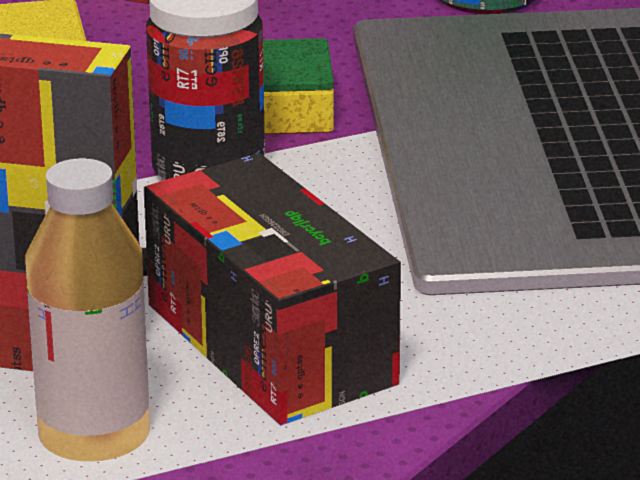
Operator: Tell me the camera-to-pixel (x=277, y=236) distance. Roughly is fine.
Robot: 1.2 metres
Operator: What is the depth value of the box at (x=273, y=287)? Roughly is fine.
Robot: 1.2 metres
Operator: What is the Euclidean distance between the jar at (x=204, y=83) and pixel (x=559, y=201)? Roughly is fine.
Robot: 0.2 metres
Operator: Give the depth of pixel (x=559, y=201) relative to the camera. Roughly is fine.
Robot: 1.4 metres
